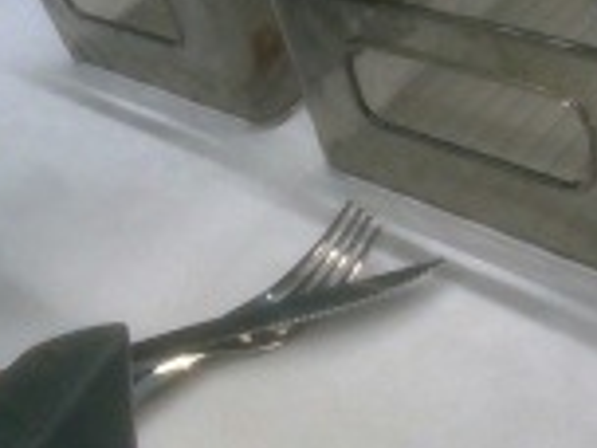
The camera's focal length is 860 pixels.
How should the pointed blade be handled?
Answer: Keep fingers away from its edge and tip, and hold it by the handle end.
distance camera the spot at pixel column 5, row 218
In centimetres, please.
Answer: 35.5 centimetres
How far is the spot at pixel column 115, row 438 from where the picture was taken (centimetres)?
Answer: 8.8 centimetres
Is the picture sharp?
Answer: No, it looks soft and somewhat blurry.
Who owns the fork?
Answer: I can't tell from the photo who owns the fork.
Between the spot at pixel column 115, row 438 and the fork seen at column 296, row 280, how far is it (centimetres)?
Answer: 18.8 centimetres
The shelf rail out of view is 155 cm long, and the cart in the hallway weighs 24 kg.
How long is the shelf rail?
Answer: The shelf rail is 155 cm long.
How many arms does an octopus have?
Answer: Eight arms
Give me the depth of the fork seen at column 296, row 280. In centimetres, please.
Answer: 27.5 centimetres
